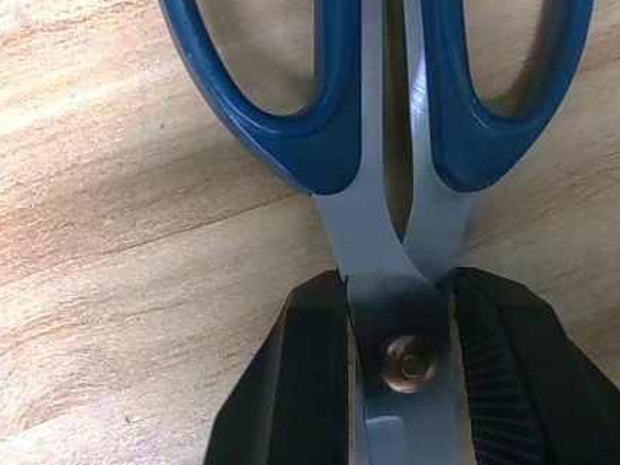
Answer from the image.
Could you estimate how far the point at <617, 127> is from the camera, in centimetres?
10.8
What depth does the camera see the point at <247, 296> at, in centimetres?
10.6
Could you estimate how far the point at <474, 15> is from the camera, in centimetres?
10.5
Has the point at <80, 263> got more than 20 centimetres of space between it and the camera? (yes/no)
no
